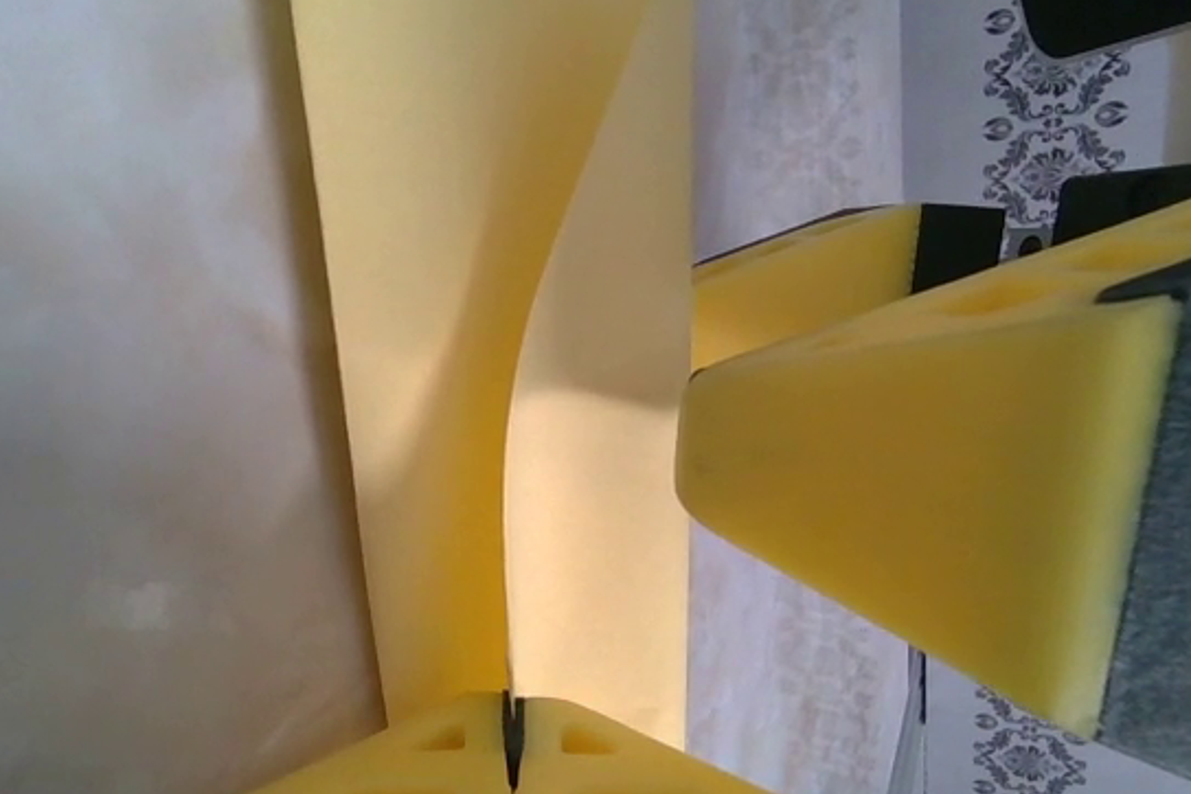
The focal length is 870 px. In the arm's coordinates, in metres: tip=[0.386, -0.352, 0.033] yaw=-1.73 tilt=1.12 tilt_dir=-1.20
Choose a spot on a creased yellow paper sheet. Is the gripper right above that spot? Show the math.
Creased yellow paper sheet: pixel (501, 108)
Spot straight below the gripper: (408, 722)
Gap right in the picture ≈ 0.004 m
Gap up in the picture ≈ 0.072 m
Picture right, in the arm's axes = (cos(yaw), sin(yaw)) = (cos(-1.73), sin(-1.73)) = (-0.159, -0.987)
Picture up, in the arm's axes = (-sin(yaw), cos(yaw)) = (0.987, -0.159)
Move = gap right * picture right + gap up * picture up = 0.004 * (-0.159, -0.987) + 0.072 * (0.987, -0.159) = (0.070, -0.015) m
Goal = tip + move = (0.386, -0.352) + (0.070, -0.015) = (0.456, -0.367) m
Distance to move = sqrt(0.070^2 + (-0.015)^2) = 0.072 m
Lined up (within 0.02 m)? 0.072 >= 0.02, so no
